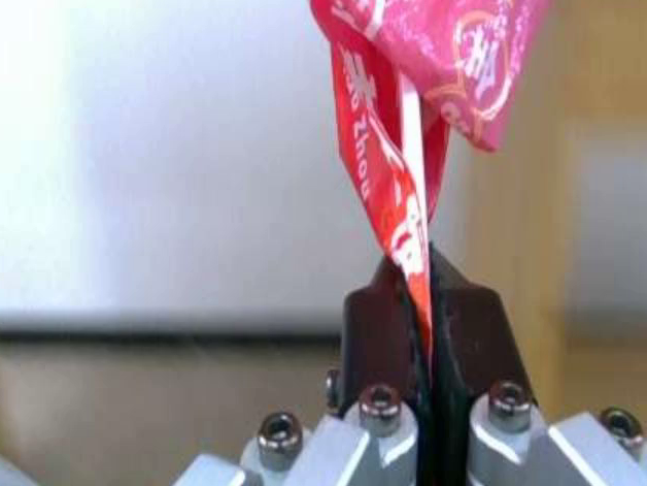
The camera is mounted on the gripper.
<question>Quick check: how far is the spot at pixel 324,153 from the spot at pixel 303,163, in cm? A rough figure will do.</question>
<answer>Just about 4 centimeters.</answer>
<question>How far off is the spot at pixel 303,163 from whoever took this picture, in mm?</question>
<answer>The depth is 876 millimeters.</answer>
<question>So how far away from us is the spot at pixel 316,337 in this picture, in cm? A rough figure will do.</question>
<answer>Around 94 centimeters.</answer>
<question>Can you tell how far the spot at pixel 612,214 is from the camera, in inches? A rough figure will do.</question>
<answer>The spot at pixel 612,214 sits about 33 inches away.</answer>
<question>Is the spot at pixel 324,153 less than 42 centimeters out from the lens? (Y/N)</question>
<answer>N.</answer>
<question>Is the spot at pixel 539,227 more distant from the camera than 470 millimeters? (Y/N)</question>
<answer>N.</answer>
